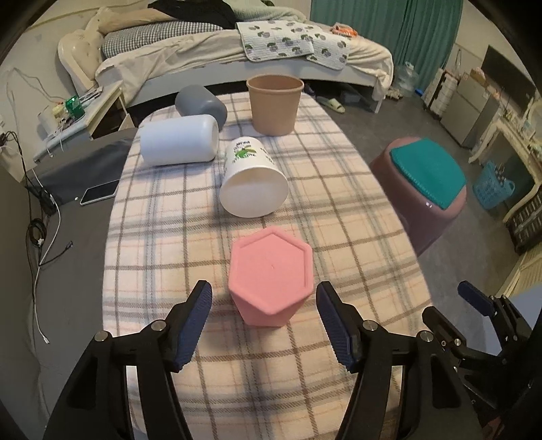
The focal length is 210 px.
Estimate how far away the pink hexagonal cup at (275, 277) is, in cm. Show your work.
Physical size ≈ 4.8 cm
Edges: (228, 277), (313, 277)
Apparent size = 313 - 228 = 85 px
Distance from the camera = focal length × physical size / apparent size = 210 × 4.8 / 85 = 11.9 cm
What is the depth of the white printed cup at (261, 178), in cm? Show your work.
Physical size ≈ 6.6 cm
Edges: (224, 173), (288, 183)
Apparent size = √((288 - 224)² + (183 - 173)²) = 65 px
Distance from the camera = focal length × physical size / apparent size = 210 × 6.6 / 65 = 21.3 cm
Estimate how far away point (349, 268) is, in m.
0.215
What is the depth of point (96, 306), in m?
0.359
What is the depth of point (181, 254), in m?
0.220
